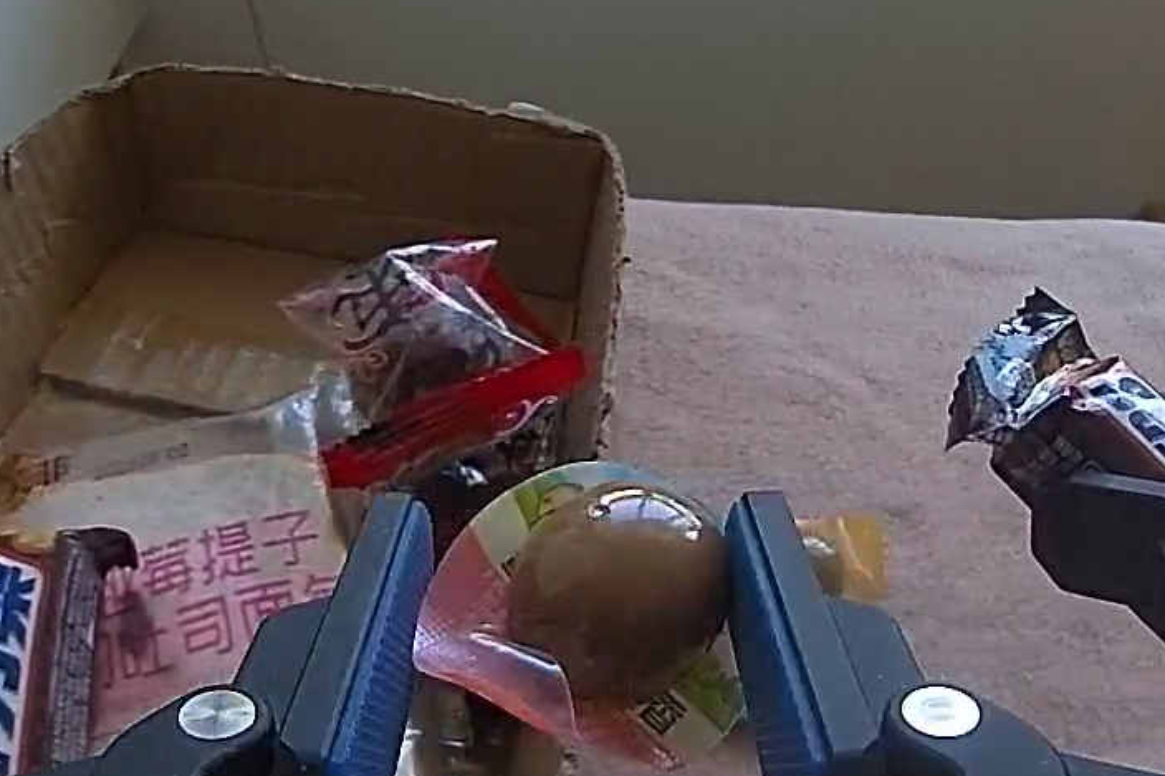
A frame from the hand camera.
The brown egg at pixel (619, 574) is roughly 2.3 centimetres across.
Along the camera's viewing axis, the brown egg at pixel (619, 574) is 11.1 centimetres out.
The cardboard box at pixel (225, 186) sits 32.2 centimetres from the camera.
